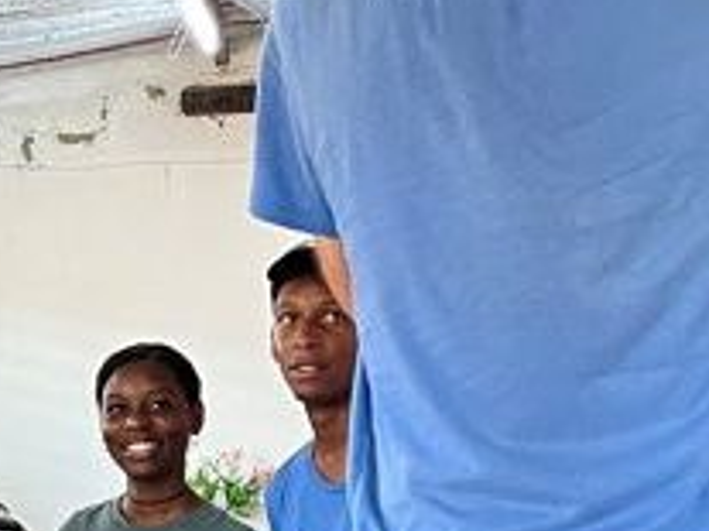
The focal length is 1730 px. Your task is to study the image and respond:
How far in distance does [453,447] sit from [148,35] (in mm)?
7313

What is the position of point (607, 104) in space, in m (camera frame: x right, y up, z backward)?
(0.16, 0.10, -1.09)

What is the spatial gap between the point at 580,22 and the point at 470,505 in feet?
1.02

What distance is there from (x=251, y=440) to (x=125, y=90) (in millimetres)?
1842

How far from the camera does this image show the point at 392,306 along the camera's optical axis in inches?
43.8

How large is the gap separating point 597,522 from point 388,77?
31cm

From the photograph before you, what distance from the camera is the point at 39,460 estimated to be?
8.31 meters

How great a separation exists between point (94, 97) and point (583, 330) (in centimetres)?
766

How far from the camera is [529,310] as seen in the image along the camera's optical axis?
1.07 meters

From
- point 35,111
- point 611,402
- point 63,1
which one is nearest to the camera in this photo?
point 611,402

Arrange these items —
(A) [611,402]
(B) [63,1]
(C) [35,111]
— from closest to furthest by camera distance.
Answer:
(A) [611,402]
(B) [63,1]
(C) [35,111]

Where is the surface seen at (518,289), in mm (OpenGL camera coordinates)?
(101, -15, -1077)

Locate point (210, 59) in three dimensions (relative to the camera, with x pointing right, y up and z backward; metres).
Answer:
(-0.70, 1.00, -8.44)

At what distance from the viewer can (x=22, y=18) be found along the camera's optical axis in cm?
742

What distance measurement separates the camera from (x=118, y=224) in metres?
8.46

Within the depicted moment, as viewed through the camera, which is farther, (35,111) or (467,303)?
(35,111)

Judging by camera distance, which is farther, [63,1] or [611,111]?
[63,1]

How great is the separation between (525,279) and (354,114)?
16 centimetres

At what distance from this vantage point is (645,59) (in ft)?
3.58

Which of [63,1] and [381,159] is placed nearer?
[381,159]

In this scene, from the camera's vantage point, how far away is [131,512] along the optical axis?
268 cm

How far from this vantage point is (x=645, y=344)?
1.06 metres

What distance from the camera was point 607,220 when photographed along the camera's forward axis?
108 cm
